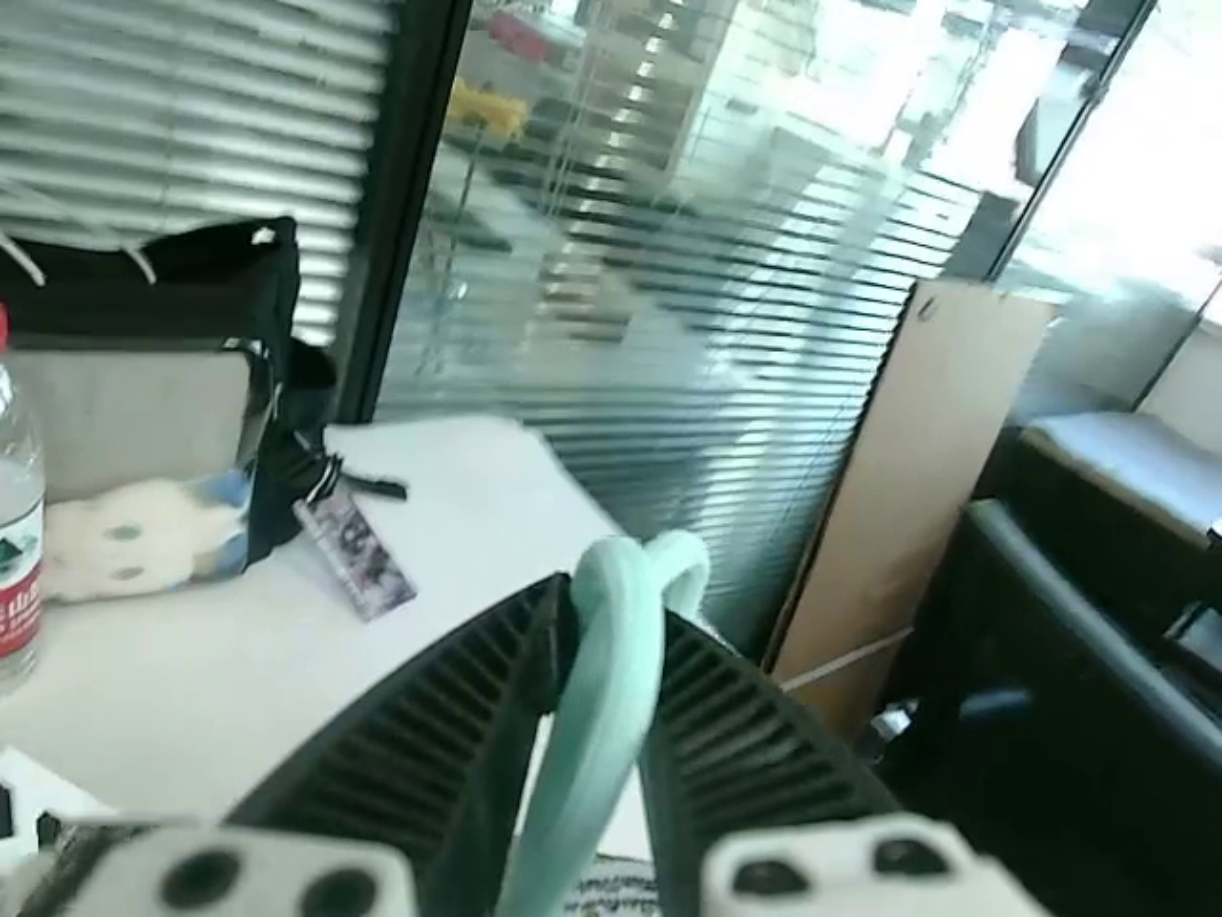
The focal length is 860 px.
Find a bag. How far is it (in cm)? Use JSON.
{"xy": [180, 400], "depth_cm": 50.4}
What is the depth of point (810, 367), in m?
1.156
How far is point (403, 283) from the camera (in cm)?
75.7
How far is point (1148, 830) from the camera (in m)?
0.560
